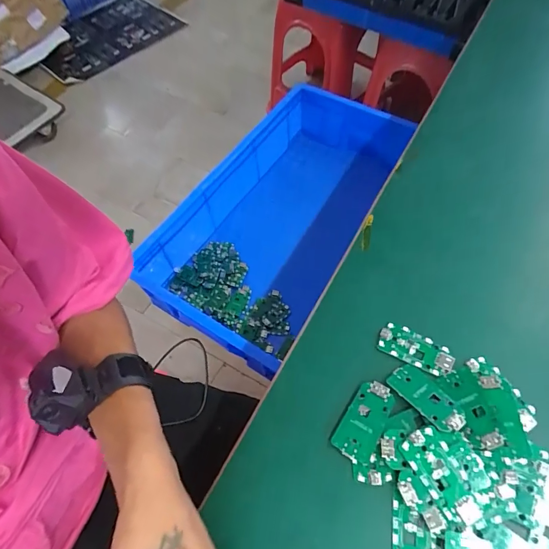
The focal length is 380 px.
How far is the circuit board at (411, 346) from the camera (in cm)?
34.9
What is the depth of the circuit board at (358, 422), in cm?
31.6
